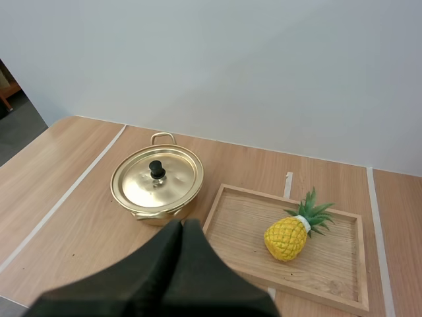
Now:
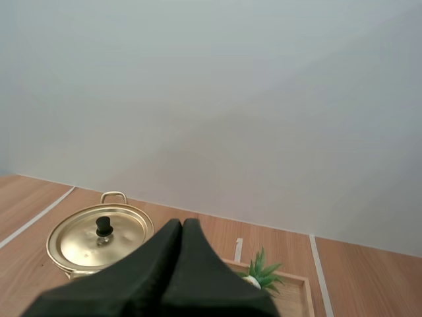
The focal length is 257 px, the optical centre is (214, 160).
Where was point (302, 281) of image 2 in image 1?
[355, 218]
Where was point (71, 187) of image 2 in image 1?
[123, 125]
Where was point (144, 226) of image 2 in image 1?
[193, 166]
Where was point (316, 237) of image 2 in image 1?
[375, 170]
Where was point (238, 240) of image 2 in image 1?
[288, 174]
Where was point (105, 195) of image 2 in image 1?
[154, 136]
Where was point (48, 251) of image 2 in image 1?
[113, 193]
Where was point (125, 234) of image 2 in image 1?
[177, 175]
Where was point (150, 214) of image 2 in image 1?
[198, 152]
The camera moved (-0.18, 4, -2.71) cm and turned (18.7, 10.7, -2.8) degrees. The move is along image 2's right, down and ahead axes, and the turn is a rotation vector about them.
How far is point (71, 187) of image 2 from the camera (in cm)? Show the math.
Match in image 1: (123, 125)
Lens distortion: small
Corrected for the turn = (123, 125) rotated by (-18.7, -10.7, 2.8) degrees = (63, 204)
Parallax in y = 204 - 187 = 17 px
Pixels from centre = 204 - 160 = 44 px
Depth = (focal length × move down - pixels from centre × move ahead) / parallax = (257 × 4 - 44 × (-2.71)) / 17 = (1028 - (-119.24)) / 17 = 1147.24 / 17 = 67.5 cm
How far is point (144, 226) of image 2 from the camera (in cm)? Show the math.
Match in image 1: (193, 166)
Lens distortion: small
Corrected for the turn = (193, 166) rotated by (-18.7, -10.7, 2.8) degrees = (137, 253)
Parallax in y = 253 - 226 = 27 px
Pixels from centre = 253 - 160 = 93 px
Depth = (focal length × move down - pixels from centre × move ahead) / parallax = (257 × 4 - 93 × (-2.71)) / 27 = (1028 - (-252.03)) / 27 = 1280.03 / 27 = 47.4 cm
